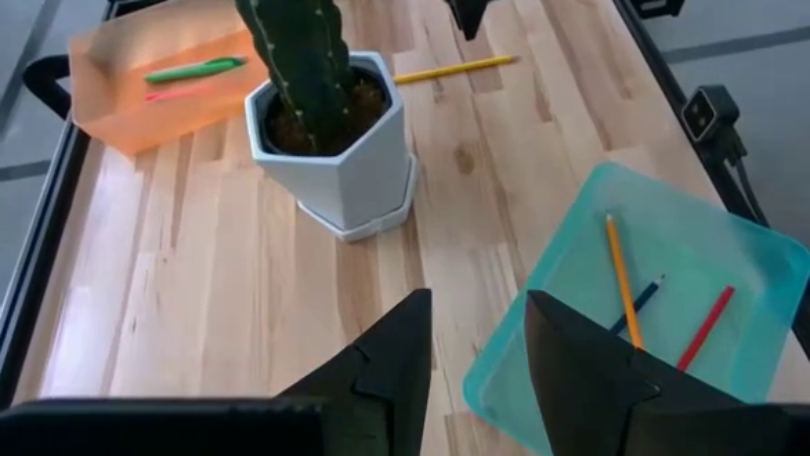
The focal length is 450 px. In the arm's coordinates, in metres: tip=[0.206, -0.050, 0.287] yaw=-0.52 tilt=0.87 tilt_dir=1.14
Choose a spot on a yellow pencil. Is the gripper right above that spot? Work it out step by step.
Yellow pencil: at (610, 219)
Going straight down, the gripper lands at: (495, 439)
Gap right in the image ≈ 0.129 m
Gap up in the image ≈ 0.206 m
Image right, in the arm's axes = (cos(yaw), sin(yaw)) = (cos(-0.52), sin(-0.52)) = (0.868, -0.497)
Image up, in the arm's axes = (-sin(yaw), cos(yaw)) = (0.497, 0.868)
Move = gap right × image right + gap up × image up = 0.129 × (0.868, -0.497) + 0.206 × (0.497, 0.868) = (0.214, 0.115) m
Goal = tip + move = (0.206, -0.050) + (0.214, 0.115) = (0.420, 0.065) m
Distance to move = √(0.214² + 0.115²) = 0.243 m
Lined up (within 0.02 m)? 0.243 ≥ 0.02, so no
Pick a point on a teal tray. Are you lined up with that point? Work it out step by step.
Teal tray: at (693, 243)
Going straight down, the gripper lands at: (495, 439)
Gap right in the image ≈ 0.200 m
Gap up in the image ≈ 0.170 m
Image right, in the arm's axes = (cos(yaw), sin(yaw)) = (cos(-0.52), sin(-0.52)) = (0.868, -0.497)
Image up, in the arm's axes = (-sin(yaw), cos(yaw)) = (0.497, 0.868)
Move = gap right × image right + gap up × image up = 0.200 × (0.868, -0.497) + 0.170 × (0.497, 0.868) = (0.258, 0.048) m
Goal = tip + move = (0.206, -0.050) + (0.258, 0.048) = (0.464, -0.002) m
Distance to move = √(0.258² + 0.048²) = 0.262 m
Lined up (within 0.02 m)? 0.262 ≥ 0.02, so no
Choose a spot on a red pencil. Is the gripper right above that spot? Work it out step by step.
Red pencil: at (723, 300)
Going straight down, the gripper lands at: (495, 439)
Gap right in the image ≈ 0.216 m
Gap up in the image ≈ 0.114 m
Image right, in the arm's axes = (cos(yaw), sin(yaw)) = (cos(-0.52), sin(-0.52)) = (0.868, -0.497)
Image up, in the arm's axes = (-sin(yaw), cos(yaw)) = (0.497, 0.868)
Move = gap right × image right + gap up × image up = 0.216 × (0.868, -0.497) + 0.114 × (0.497, 0.868) = (0.244, -0.008) m
Goal = tip + move = (0.206, -0.050) + (0.244, -0.008) = (0.450, -0.058) m
Distance to move = √(0.244² + (-0.008)²) = 0.244 m
Lined up (within 0.02 m)? 0.244 ≥ 0.02, so no
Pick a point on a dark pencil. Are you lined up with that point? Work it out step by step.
Dark pencil: at (650, 292)
Going straight down, the gripper lands at: (495, 439)
Gap right in the image ≈ 0.151 m
Gap up in the image ≈ 0.125 m
Image right, in the arm's axes = (cos(yaw), sin(yaw)) = (cos(-0.52), sin(-0.52)) = (0.868, -0.497)
Image up, in the arm's axes = (-sin(yaw), cos(yaw)) = (0.497, 0.868)
Move = gap right × image right + gap up × image up = 0.151 × (0.868, -0.497) + 0.125 × (0.497, 0.868) = (0.193, 0.033) m
Goal = tip + move = (0.206, -0.050) + (0.193, 0.033) = (0.399, -0.017) m
Distance to move = √(0.193² + 0.033²) = 0.196 m
Lined up (within 0.02 m)? 0.196 ≥ 0.02, so no
